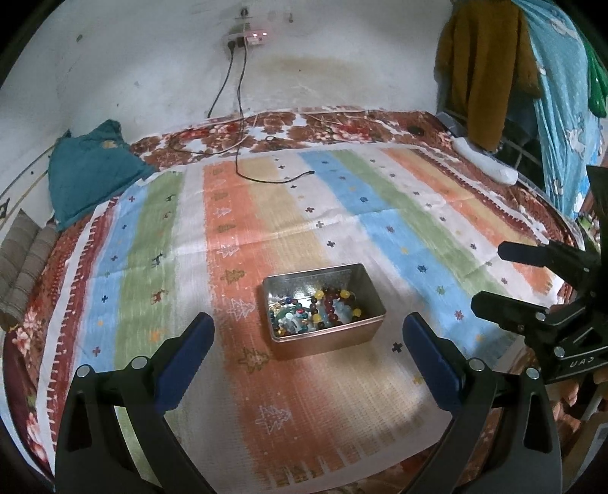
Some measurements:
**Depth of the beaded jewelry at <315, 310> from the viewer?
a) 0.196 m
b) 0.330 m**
b

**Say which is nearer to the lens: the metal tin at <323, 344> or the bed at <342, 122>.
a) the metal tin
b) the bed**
a

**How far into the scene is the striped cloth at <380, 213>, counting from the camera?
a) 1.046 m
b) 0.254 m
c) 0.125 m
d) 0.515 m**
d

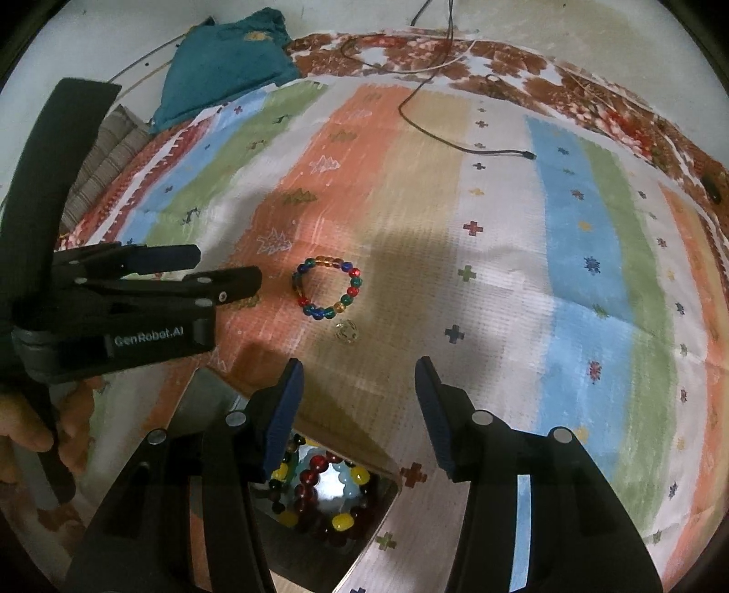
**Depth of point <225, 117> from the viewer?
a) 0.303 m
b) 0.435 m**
b

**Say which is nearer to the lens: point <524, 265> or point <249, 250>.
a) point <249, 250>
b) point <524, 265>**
b

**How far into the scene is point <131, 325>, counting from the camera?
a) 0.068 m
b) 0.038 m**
a

